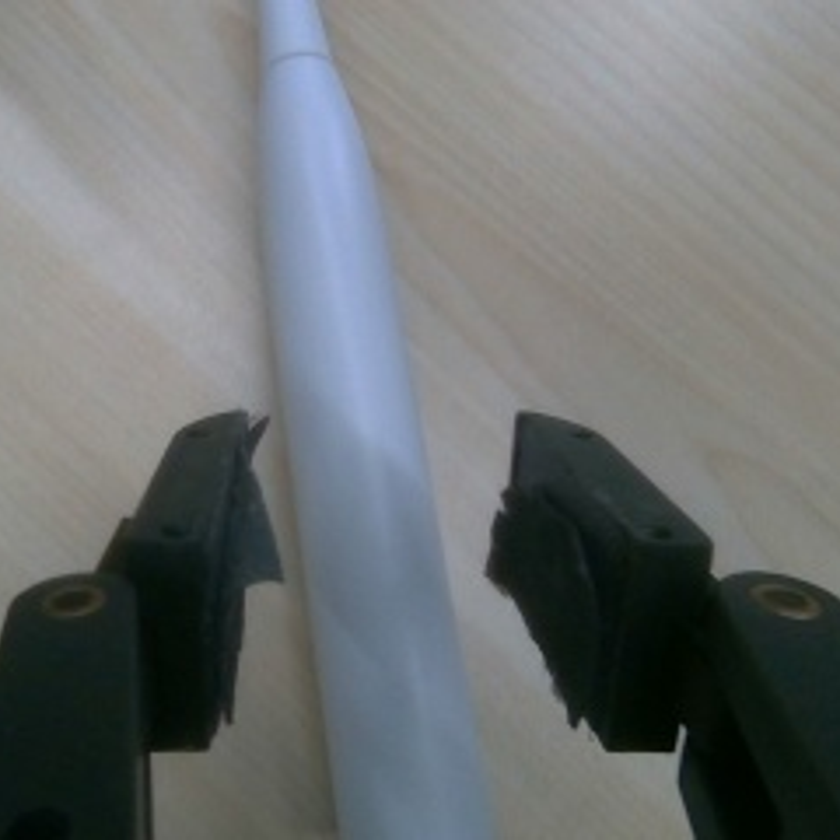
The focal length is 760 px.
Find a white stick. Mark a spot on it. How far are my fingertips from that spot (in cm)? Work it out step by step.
Where the fingertips would meet: at (370, 464), depth ≈ 11.2 cm
White stick: at (397, 705), depth ≈ 12.5 cm
Ahead = object depth − fingertip depth = 12.5 − 11.2 = 1.3 cm
Right of the fingertips ≈ 0.6 cm
Down from the fingertips ≈ 4.1 cm
Distance = √(ahead² + right² + down²) = √(1.3² + 0.6² + 4.1²) = 4.3 cm
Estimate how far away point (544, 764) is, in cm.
14.8
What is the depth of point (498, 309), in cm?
17.0
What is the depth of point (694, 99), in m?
0.189
